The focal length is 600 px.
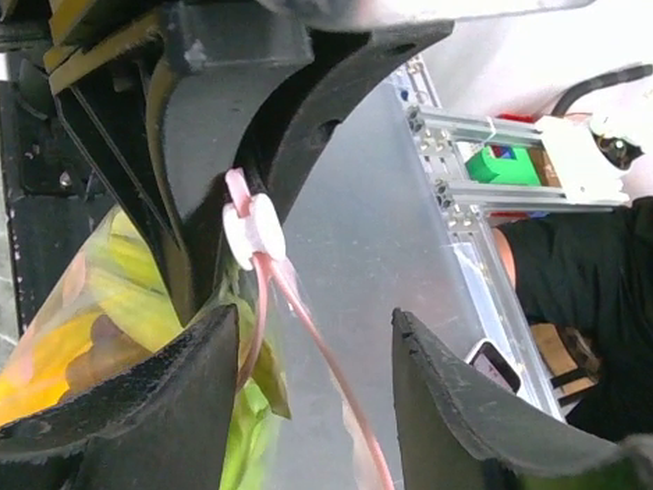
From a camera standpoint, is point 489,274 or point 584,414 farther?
point 584,414

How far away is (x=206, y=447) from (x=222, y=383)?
1.7 cm

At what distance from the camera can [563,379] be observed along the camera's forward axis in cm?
111.9

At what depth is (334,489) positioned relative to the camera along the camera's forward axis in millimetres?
541

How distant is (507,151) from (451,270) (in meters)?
0.291

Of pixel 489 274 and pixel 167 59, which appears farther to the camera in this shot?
pixel 489 274

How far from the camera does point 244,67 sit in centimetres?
10.2

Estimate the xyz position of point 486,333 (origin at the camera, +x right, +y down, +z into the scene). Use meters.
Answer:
(0.198, 0.109, 0.737)

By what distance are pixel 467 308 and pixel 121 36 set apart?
67.1 cm

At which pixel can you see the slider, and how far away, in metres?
(252,228), 0.146 metres

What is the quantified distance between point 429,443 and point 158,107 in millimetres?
76

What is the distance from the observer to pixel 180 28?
0.094 meters

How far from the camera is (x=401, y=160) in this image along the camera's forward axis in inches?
31.32

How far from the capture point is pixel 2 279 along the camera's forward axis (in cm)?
47.7

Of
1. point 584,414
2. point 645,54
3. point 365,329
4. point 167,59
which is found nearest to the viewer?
point 167,59

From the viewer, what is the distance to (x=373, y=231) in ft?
2.326

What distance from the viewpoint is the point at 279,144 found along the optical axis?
13.6 cm

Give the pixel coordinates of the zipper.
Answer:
(364, 426)

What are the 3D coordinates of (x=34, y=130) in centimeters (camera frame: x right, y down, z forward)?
(-25.8, -10.2, 53.6)
